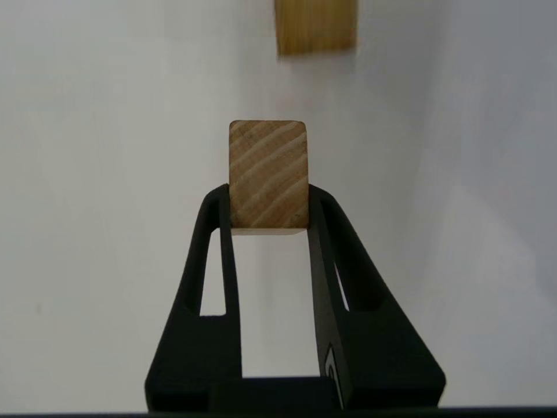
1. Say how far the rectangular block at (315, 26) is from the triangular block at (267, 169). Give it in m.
0.057
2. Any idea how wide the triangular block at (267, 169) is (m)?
0.025
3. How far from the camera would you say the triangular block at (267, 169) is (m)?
0.120
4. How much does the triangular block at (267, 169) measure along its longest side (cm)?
3.6
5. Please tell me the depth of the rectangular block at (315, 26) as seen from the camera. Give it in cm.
13.3
